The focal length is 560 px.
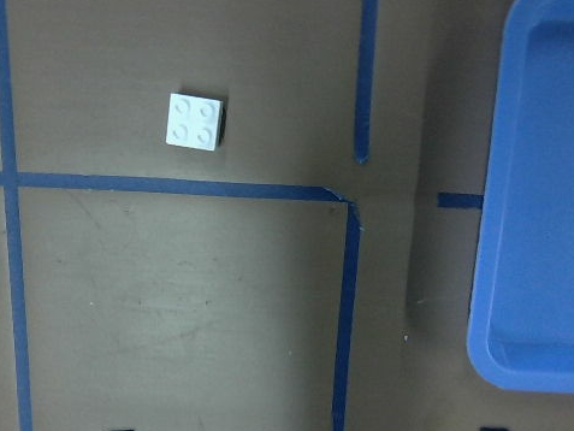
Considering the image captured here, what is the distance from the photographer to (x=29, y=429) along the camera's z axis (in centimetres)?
42.8

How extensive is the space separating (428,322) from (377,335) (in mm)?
39

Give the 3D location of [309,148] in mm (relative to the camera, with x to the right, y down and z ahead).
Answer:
(16, -46, 384)

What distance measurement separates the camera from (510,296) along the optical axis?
0.403 meters

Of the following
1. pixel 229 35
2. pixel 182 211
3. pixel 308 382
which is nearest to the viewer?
pixel 229 35

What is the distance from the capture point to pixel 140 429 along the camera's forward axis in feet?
1.403

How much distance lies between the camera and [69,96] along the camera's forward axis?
376mm

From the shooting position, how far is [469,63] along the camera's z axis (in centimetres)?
37.2

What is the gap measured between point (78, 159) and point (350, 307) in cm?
22.0

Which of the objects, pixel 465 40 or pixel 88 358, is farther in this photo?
pixel 88 358

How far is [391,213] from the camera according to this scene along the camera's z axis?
393mm

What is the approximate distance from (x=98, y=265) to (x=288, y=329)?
14.7cm

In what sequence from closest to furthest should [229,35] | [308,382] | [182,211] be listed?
[229,35], [182,211], [308,382]

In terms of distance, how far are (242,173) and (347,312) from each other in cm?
12.6

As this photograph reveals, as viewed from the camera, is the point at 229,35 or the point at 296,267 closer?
the point at 229,35

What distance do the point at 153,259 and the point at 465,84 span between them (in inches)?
9.65

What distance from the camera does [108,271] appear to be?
15.81 inches

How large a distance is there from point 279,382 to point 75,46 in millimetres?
279

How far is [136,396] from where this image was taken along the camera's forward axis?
1.384 ft

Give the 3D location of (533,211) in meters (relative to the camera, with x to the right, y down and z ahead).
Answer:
(0.169, -0.003, 0.391)

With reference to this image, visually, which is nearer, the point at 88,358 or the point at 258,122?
the point at 258,122

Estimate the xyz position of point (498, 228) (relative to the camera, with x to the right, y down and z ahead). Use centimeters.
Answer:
(13.5, 0.8, 36.2)

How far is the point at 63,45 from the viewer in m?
0.369
